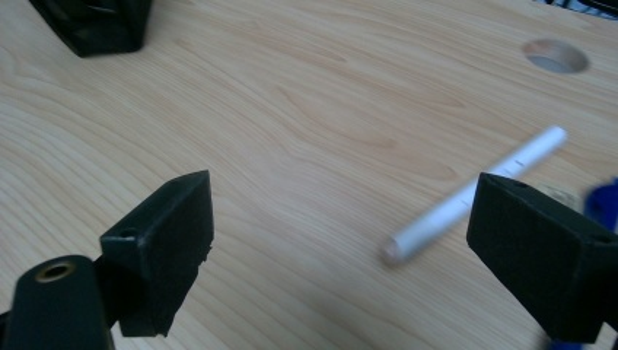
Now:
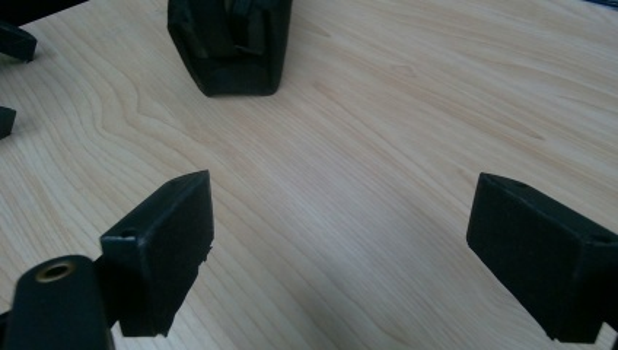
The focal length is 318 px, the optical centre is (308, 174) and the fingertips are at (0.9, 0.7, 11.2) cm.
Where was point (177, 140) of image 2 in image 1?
[52, 92]
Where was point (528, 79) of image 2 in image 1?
[345, 23]
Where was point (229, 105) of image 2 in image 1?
[101, 63]
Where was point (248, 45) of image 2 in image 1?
[102, 6]
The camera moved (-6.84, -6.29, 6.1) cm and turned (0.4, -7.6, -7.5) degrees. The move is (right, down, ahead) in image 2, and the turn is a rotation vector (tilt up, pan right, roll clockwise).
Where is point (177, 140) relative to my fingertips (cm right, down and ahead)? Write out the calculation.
Same point in image 1: (52, 92)
Lens distortion: small
With the camera's turn undone = (52, 92) rotated by (-0.4, 7.6, 7.5) degrees = (127, 74)
Parallax in y = 74 - 140 = -66 px
Pixels from centre = 74 - 174 = -100 px
Depth = (focal length * move down - pixels from centre * move ahead) / parallax = (318 * (-6.29) - (-100) * 6.1) / (-66) = (-2000.22 - (-610)) / (-66) = -1390.22 / (-66) = 21.1 cm
Right of the camera = (x - centre x) * depth / focal length = (177 - 308) * 21.1 / 318 = -8.7 cm
Down from the camera = (y - centre y) * depth / focal length = (140 - 174) * 21.1 / 318 = -2.3 cm
Offset = (right, down, depth) - fingertips = (-8.7, -2.3, 21.1) - (0.9, 0.7, 11.2) = (-9.6, -3.0, 9.9) cm
Between the fingers? no
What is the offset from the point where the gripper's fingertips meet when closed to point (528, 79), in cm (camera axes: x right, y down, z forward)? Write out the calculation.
Same point in image 1: (345, 23)
Lens distortion: small
With the camera's turn undone = (345, 23) rotated by (-0.4, 7.6, 7.5) degrees = (408, 30)
Parallax in x = 408 - 528 = -120 px
Pixels from centre = 408 - 308 = 100 px
Depth = (focal length * move right - pixels from centre * move ahead) / parallax = (318 * (-6.84) - 100 * 6.1) / (-120) = (-2175.12 - 610) / (-120) = -2785.12 / (-120) = 23.2 cm
Right of the camera ~ 16.2 cm
Down from the camera ~ -7.0 cm
Offset = (right, down, depth) - fingertips = (16.2, -7.0, 23.2) - (0.9, 0.7, 11.2) = (15.3, -7.7, 12.0) cm
Between the fingers? no
